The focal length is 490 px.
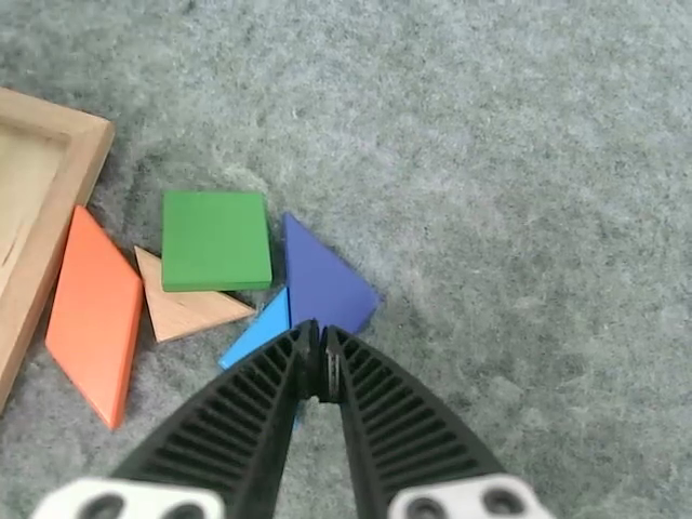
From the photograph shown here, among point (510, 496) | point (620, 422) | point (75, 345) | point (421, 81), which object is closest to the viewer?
point (510, 496)

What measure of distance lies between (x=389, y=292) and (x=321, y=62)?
0.334ft

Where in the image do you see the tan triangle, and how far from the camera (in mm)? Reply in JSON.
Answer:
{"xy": [189, 306], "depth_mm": 165}

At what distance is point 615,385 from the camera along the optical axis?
7.55 inches

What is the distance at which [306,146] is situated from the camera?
0.194m

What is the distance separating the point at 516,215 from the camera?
20.4 cm

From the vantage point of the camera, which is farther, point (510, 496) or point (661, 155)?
point (661, 155)

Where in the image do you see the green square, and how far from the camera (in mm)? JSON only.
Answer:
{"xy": [217, 241], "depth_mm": 166}

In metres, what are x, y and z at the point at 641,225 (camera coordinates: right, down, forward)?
(0.124, -0.015, 0.214)

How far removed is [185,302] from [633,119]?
0.213 meters

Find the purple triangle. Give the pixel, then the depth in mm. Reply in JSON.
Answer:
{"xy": [325, 283], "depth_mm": 174}

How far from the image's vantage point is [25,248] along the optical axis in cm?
15.9

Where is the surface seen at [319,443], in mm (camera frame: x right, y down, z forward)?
(-13, 63, 169)

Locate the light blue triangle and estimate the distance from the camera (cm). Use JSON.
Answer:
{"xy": [261, 330], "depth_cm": 16.6}

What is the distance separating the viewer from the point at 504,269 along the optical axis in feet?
0.644

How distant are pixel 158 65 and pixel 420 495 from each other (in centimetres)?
18.4

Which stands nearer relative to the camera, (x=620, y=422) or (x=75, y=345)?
(x=75, y=345)

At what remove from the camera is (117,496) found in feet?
0.240

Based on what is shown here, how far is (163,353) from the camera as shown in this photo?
0.166 meters

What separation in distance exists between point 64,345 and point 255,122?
104mm

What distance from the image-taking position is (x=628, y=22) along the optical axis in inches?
9.62
